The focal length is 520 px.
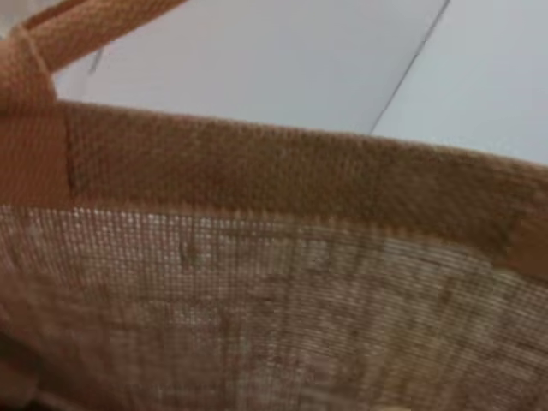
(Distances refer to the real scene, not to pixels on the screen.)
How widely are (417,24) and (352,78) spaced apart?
119 millimetres

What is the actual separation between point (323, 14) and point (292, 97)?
0.126 meters

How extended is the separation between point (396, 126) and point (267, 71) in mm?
211

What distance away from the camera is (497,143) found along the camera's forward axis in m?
0.613

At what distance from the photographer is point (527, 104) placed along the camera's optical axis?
1.938 feet

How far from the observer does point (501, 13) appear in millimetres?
656

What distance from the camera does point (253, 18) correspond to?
75.0cm

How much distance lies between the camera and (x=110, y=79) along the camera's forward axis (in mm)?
769

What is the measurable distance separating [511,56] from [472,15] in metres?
0.108

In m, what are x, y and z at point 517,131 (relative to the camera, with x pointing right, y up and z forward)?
(0.269, 0.085, 0.593)

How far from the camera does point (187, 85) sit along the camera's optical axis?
782mm

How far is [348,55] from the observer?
0.780m

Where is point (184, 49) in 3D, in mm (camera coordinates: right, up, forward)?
(-139, 230, 761)

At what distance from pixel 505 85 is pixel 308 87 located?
286 millimetres

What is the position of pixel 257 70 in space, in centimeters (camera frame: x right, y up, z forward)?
(-3.4, 20.5, 78.1)

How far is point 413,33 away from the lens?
774 mm

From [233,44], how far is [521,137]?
41.5 centimetres

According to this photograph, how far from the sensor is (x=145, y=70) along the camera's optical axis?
768mm
